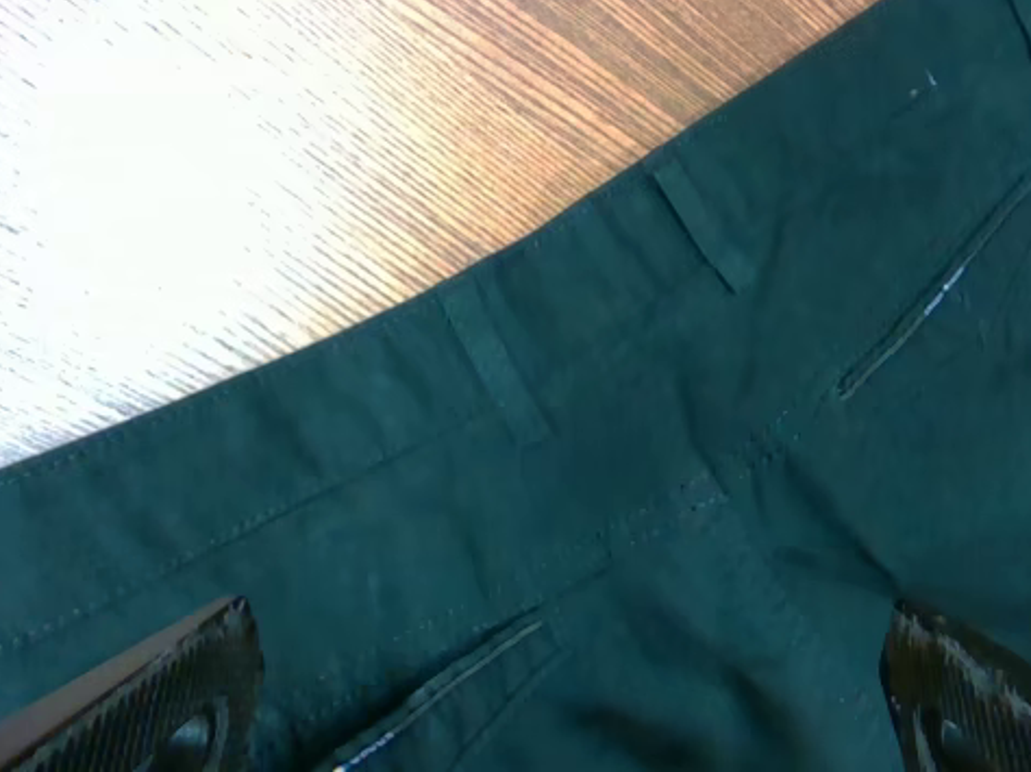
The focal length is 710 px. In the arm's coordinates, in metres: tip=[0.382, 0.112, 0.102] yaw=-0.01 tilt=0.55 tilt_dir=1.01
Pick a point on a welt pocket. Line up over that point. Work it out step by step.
Welt pocket: at (938, 292)
Spot straight below the gripper: (454, 499)
Offset right in the image ≈ 0.175 m
Offset up in the image ≈ 0.068 m
Image right, in the arm's axes = (cos(yaw), sin(yaw)) = (cos(-0.01), sin(-0.01)) = (1.000, -0.010)
Image up, in the arm's axes = (-sin(yaw), cos(yaw)) = (0.010, 1.000)
Move = offset right · image right + offset up · image up = 0.175 · (1.000, -0.010) + 0.068 · (0.010, 1.000) = (0.176, 0.066) m
Target = tip + move = (0.382, 0.112) + (0.176, 0.066) = (0.558, 0.178) m
Length of the move = √(0.176² + 0.066²) = 0.188 m
Lined up before the move (within 0.02 m)? 0.188 ≥ 0.02, so no
